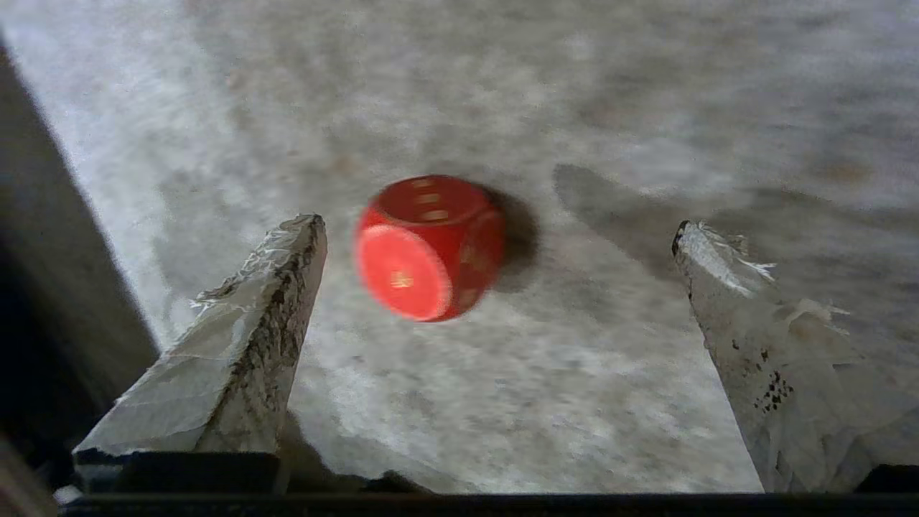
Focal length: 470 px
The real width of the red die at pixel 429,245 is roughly 6.4 centimetres.
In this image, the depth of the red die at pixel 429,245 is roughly 17.7 centimetres.
